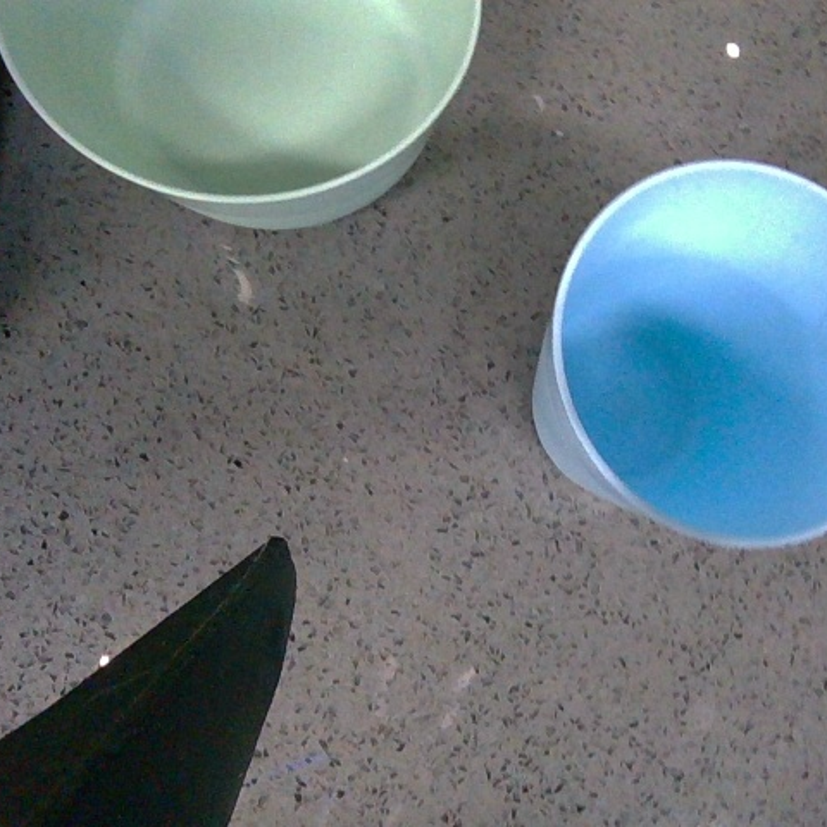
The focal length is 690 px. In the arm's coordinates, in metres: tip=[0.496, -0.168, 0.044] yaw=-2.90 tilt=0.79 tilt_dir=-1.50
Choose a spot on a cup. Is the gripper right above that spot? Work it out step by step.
Cup: pixel (714, 417)
Going straight down, the gripper lands at: (462, 583)
Offset right in the picture ≈ 0.068 m
Offset up in the picture ≈ 0.048 m
Picture right, in the arm's axes = (cos(yaw), sin(yaw)) = (cos(-2.90), sin(-2.90)) = (-0.971, -0.239)
Picture up, in the arm's axes = (-sin(yaw), cos(yaw)) = (0.239, -0.971)
Move = offset right × picture right + offset up × picture up = 0.068 × (-0.971, -0.239) + 0.048 × (0.239, -0.971) = (-0.055, -0.063) m
New position = tip + move = (0.496, -0.168) + (-0.055, -0.063) = (0.441, -0.231) m
Distance to move = √((-0.055)² + (-0.063)²) = 0.084 m
Lined up (within 0.02 m)? 0.084 ≥ 0.02, so no
